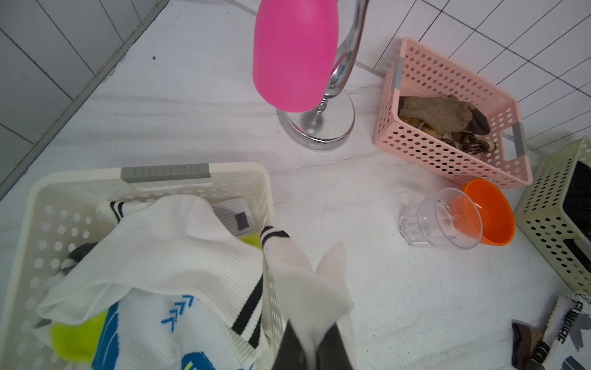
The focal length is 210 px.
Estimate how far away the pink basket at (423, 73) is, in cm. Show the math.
Physical span ≈ 22.5 cm
Edge pixels: (437, 173), (483, 79)
Apparent span = √((483 − 437)² + (173 − 79)²) = 105 px
Depth = focal length × physical span ÷ apparent span = 210 × 22.5 ÷ 105 = 45.0 cm
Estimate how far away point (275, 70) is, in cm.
18.7
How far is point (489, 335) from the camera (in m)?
0.348
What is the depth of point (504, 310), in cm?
37.2
